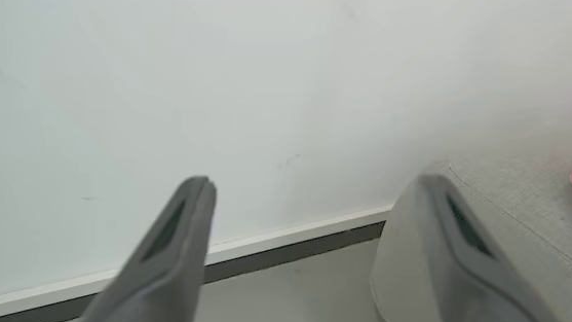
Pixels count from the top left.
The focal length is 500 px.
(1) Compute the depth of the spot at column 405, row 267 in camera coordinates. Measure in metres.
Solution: The camera is 0.595 metres from the spot at column 405, row 267.
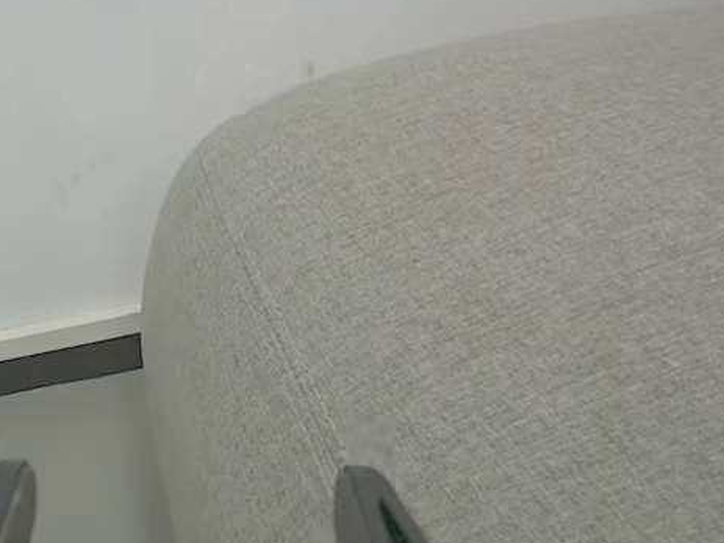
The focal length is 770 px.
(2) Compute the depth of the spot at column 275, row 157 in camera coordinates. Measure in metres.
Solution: The camera is 0.324 metres from the spot at column 275, row 157.
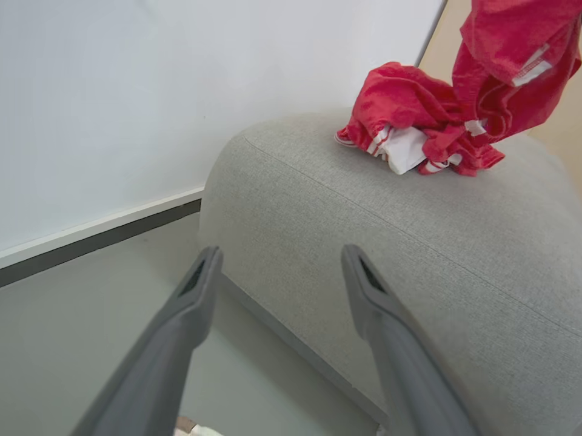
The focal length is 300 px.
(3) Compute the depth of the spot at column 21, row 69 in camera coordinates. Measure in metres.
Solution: The camera is 0.356 metres from the spot at column 21, row 69.
